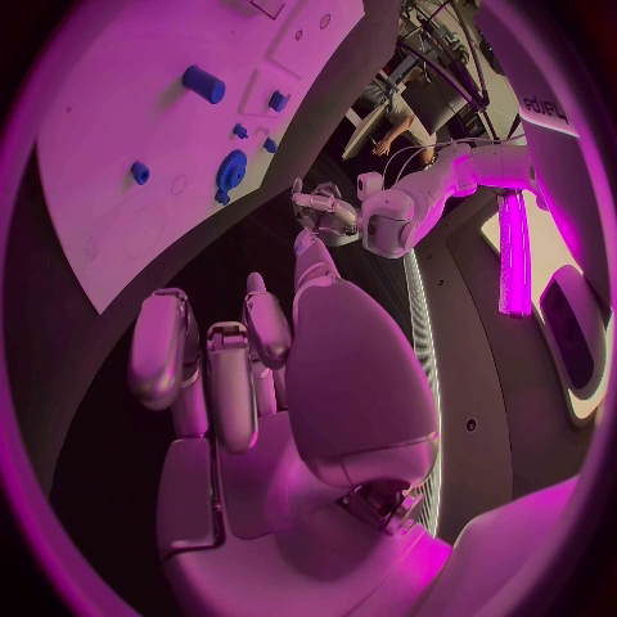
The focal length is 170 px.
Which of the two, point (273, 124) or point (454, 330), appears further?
point (454, 330)

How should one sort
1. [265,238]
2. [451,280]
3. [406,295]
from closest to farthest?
1. [265,238]
2. [451,280]
3. [406,295]

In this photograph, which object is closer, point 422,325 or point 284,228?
point 284,228

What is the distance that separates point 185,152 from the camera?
0.137m

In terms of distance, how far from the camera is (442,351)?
1303mm

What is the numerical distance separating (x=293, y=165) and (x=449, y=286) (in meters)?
2.047

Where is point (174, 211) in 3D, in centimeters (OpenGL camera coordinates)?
(-17.5, 10.6, -18.2)

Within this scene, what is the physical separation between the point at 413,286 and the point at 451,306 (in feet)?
2.432

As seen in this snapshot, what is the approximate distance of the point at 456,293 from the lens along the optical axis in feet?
4.765

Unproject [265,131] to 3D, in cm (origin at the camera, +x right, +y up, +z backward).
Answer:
(-6.2, 23.1, -22.3)

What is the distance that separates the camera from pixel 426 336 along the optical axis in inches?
61.24

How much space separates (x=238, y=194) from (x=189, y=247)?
134 millimetres

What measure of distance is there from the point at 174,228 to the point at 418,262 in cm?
289.9

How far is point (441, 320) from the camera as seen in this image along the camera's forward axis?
1.484 m

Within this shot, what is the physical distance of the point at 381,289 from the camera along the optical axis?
5.027ft

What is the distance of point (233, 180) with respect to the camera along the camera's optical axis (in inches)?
9.22

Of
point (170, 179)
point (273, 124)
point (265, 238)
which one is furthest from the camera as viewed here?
point (265, 238)

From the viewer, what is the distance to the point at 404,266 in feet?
8.424

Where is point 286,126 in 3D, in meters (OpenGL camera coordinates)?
(-0.036, 0.299, -0.280)

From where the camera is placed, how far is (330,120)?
1.462 feet

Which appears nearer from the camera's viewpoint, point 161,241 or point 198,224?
point 161,241

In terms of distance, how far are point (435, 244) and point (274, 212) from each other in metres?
2.526

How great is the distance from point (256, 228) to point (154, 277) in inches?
23.99
